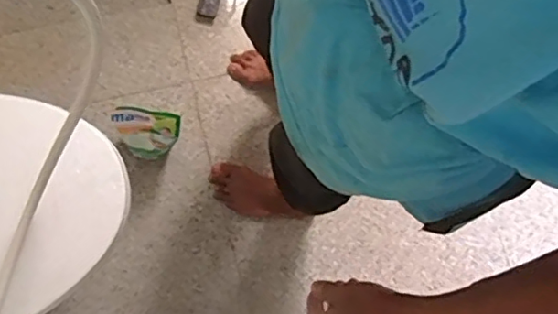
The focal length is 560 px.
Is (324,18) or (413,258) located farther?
(413,258)

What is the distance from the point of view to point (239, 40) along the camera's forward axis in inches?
51.60

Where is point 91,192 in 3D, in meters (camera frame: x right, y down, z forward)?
(-0.271, 0.051, 0.783)

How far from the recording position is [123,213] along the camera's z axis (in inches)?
30.98

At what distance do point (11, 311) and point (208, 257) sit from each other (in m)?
0.52

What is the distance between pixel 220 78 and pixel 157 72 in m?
0.15

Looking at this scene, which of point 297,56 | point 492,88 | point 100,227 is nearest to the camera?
point 492,88

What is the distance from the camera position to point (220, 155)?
124.7 centimetres

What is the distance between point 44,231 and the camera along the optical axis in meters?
0.76

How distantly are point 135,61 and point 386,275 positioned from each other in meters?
0.73

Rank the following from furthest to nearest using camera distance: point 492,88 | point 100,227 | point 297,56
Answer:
point 100,227
point 297,56
point 492,88

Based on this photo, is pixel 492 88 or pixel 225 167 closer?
pixel 492 88

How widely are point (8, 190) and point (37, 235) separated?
0.263 feet

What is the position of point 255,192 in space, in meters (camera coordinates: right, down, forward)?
(-0.055, 0.076, 1.244)

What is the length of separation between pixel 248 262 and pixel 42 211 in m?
0.55

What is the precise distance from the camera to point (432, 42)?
290 millimetres

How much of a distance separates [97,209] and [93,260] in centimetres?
7.0

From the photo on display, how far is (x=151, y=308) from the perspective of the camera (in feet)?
3.83

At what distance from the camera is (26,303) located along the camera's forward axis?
0.73m

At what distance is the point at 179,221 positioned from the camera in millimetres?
1210

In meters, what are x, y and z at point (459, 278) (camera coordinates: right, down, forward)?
(0.397, 0.267, 1.350)

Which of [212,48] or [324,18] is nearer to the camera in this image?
[324,18]

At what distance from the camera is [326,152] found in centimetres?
55.3
